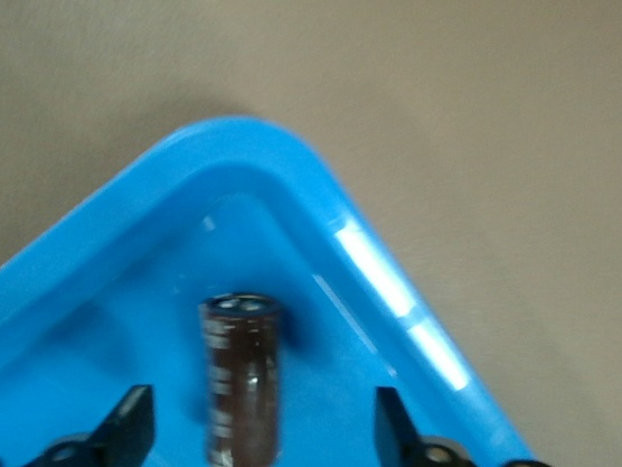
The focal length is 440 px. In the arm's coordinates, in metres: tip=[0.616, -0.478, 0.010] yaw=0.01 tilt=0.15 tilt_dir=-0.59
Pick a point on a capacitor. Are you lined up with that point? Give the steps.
Capacitor: pixel (242, 383)
Spot straight below the gripper: (263, 415)
Offset right in the image ~ -0.007 m
Offset up in the image ~ 0.023 m
Image right, in the arm's axes = (cos(yaw), sin(yaw)) = (cos(0.01), sin(0.01)) = (1.000, 0.010)
Image up, in the arm's axes = (-sin(yaw), cos(yaw)) = (-0.010, 1.000)
Move = offset right * image right + offset up * image up = -0.007 * (1.000, 0.010) + 0.023 * (-0.010, 1.000) = (-0.007, 0.023) m
Goal = tip + move = (0.616, -0.478) + (-0.007, 0.023) = (0.609, -0.455) m
Distance to move = sqrt((-0.007)**2 + 0.023**2) = 0.024 m
Lined up (within 0.02 m)? 0.024 >= 0.02, so no
